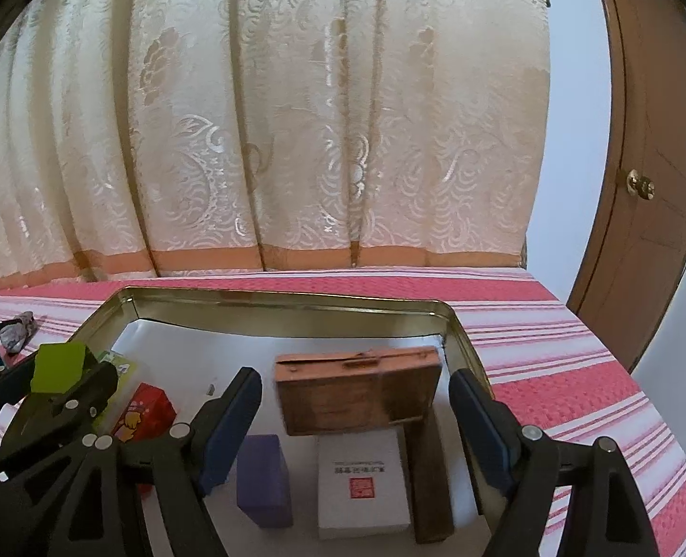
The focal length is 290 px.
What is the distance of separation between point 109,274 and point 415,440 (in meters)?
0.438

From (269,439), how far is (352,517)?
5.3 cm

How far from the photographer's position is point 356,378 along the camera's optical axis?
0.367 ft

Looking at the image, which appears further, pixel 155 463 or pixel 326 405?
pixel 326 405

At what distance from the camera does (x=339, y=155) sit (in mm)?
289

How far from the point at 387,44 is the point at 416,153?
12.4cm

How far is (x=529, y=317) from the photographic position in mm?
282

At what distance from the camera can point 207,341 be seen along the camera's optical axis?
0.733ft

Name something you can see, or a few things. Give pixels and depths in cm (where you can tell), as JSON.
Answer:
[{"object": "white box", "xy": [360, 484], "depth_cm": 10.9}, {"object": "purple block", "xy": [263, 479], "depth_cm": 9.8}, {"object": "dark wooden bar", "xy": [429, 484], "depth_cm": 10.8}, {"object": "tin", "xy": [279, 299], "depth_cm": 22.1}, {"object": "brown wooden box", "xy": [355, 389], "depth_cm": 11.5}, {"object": "brass knob", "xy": [640, 185]}]

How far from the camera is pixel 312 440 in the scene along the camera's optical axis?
0.510 ft

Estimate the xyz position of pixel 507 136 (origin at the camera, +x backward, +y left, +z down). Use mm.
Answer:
(-279, -195, -174)

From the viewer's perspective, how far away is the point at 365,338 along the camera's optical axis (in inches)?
9.08

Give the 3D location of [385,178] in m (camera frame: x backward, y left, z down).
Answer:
(-0.297, -0.045, -0.107)

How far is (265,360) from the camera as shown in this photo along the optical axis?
21.1 cm

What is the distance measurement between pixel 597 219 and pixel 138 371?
2.446 ft

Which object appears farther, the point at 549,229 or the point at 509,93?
the point at 549,229

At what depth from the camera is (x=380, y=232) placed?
0.340m

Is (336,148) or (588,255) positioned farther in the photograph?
(588,255)
